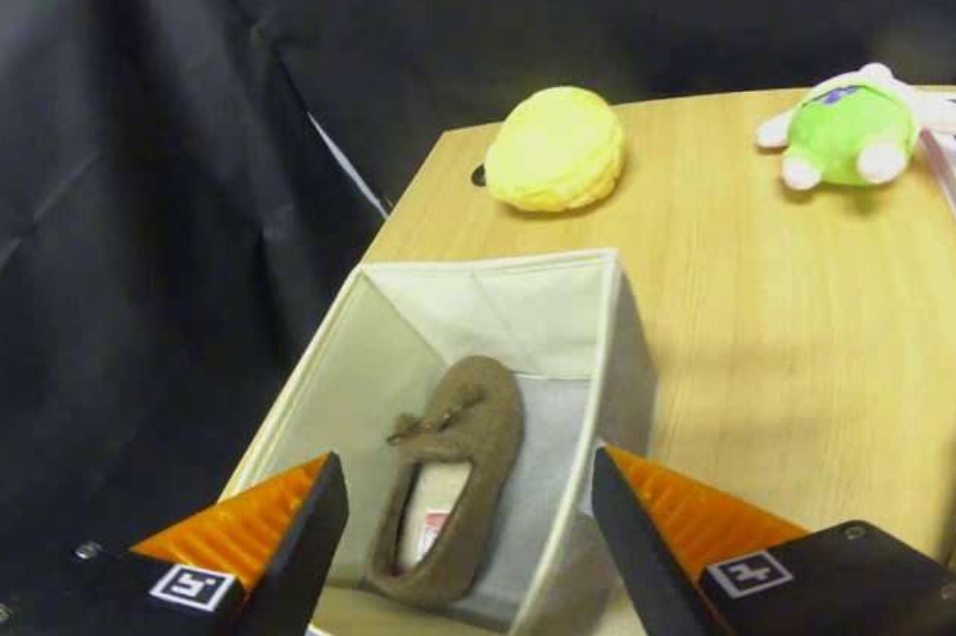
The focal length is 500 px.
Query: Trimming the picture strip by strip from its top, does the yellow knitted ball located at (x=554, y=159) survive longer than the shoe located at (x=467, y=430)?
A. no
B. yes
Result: A
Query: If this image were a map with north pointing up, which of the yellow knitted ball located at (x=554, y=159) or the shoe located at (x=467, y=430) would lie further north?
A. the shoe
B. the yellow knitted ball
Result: B
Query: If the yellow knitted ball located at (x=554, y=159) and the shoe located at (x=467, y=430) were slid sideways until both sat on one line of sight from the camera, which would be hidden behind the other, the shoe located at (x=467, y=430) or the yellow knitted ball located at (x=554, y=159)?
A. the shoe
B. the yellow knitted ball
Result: B
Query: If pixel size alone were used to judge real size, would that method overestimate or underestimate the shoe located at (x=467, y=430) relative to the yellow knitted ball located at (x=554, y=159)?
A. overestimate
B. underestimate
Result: A
